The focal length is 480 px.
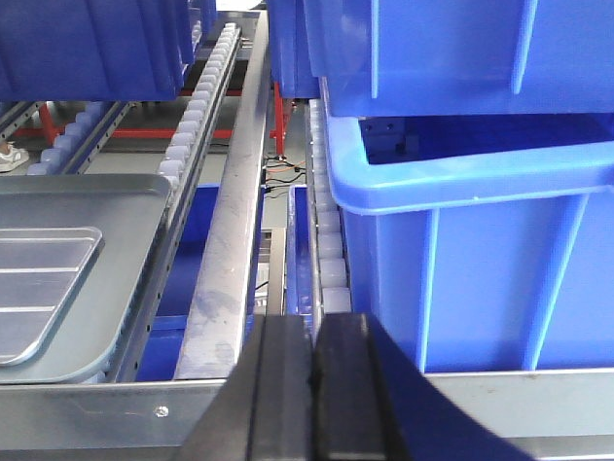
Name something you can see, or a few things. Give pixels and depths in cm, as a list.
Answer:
- steel divider rail (232, 242): 39.2 cm

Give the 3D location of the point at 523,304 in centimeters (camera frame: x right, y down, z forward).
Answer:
(11.8, 4.1, 26.6)

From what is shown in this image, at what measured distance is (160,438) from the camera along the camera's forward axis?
11.64 inches

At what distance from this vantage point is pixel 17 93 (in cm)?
68.2

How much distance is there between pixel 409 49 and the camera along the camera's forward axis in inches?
9.26

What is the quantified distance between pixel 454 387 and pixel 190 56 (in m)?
0.647

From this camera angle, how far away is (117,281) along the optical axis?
380mm

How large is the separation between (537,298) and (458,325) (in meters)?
0.044

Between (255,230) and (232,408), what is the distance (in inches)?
13.49

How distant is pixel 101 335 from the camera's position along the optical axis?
33.4 centimetres

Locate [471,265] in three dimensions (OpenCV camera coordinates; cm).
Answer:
(8.5, 1.8, 24.8)

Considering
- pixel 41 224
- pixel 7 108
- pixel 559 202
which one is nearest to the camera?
pixel 559 202

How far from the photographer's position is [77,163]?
1.935 ft

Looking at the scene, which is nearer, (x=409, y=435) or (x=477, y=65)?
(x=409, y=435)

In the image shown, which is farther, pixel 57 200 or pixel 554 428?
pixel 57 200

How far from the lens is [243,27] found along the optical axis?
1.088 meters

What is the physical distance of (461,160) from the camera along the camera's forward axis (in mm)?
212

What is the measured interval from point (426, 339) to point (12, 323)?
281 mm
